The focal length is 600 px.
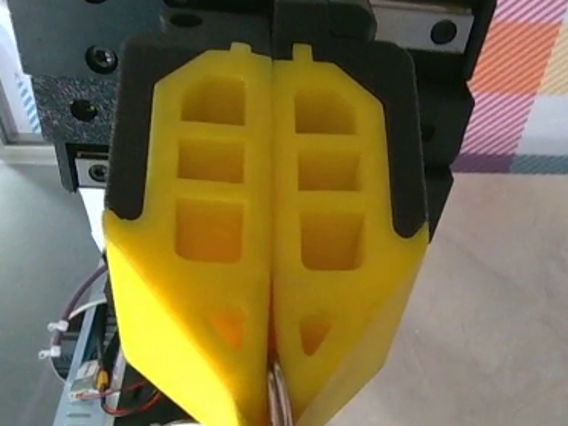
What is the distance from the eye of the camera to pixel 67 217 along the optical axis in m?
0.644

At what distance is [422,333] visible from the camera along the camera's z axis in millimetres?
541

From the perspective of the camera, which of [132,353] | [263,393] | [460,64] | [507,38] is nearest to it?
[263,393]

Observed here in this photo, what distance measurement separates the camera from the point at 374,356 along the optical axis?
0.096 metres

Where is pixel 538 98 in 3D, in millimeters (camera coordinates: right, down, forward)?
(305, -137, 723)

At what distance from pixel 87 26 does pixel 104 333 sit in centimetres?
45.8

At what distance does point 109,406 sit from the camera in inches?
18.27

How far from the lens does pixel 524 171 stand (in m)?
0.798

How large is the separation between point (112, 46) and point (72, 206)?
0.566m

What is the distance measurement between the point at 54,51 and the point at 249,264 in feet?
0.230

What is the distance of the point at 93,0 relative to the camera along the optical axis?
0.120 meters

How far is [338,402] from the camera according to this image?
93 mm

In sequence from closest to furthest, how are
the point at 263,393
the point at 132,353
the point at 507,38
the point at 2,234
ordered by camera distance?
the point at 263,393 → the point at 132,353 → the point at 2,234 → the point at 507,38

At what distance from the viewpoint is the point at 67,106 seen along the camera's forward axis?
0.138 m

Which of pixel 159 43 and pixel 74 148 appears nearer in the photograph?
pixel 159 43

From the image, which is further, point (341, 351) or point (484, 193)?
point (484, 193)

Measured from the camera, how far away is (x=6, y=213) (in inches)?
25.48

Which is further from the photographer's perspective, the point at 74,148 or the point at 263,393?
the point at 74,148

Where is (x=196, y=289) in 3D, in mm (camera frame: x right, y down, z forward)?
(-12, 11, 85)

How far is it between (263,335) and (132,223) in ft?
0.083

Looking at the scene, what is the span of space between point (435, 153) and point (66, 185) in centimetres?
9.7

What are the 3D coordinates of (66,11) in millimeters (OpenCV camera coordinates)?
(-42, -39, 121)

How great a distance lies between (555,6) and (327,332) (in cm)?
67.4
